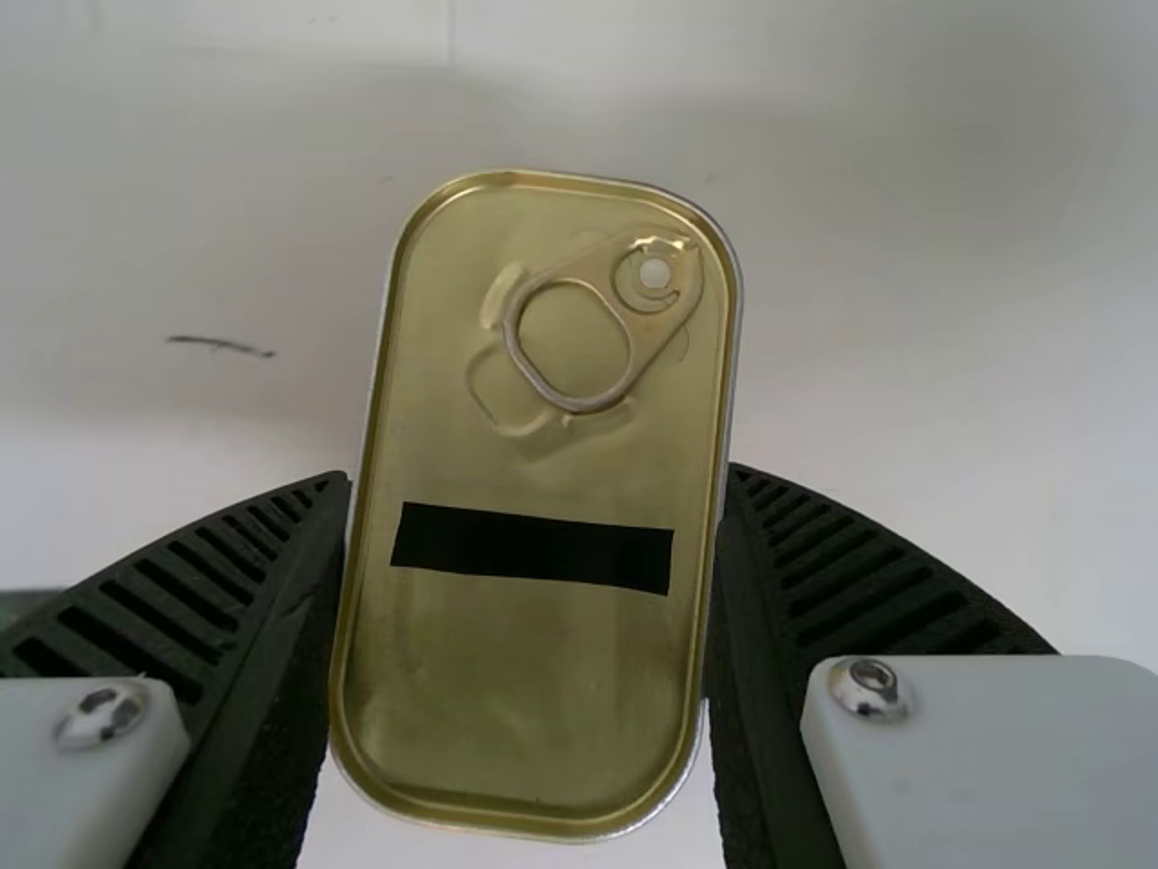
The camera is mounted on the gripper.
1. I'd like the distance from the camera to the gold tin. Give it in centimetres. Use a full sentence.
Along the camera's viewing axis, the gold tin is 10.9 cm out.
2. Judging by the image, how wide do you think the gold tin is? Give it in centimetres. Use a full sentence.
The real-world width of the gold tin is close to 5.8 cm.
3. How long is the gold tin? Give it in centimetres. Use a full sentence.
Tip to tip, the gold tin measures about 10.5 cm.
